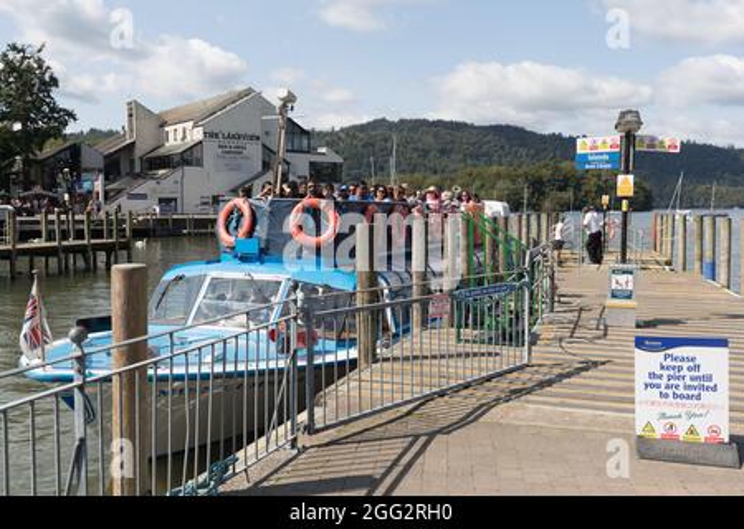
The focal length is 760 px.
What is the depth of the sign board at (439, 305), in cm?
841.4
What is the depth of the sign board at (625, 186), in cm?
1246.9
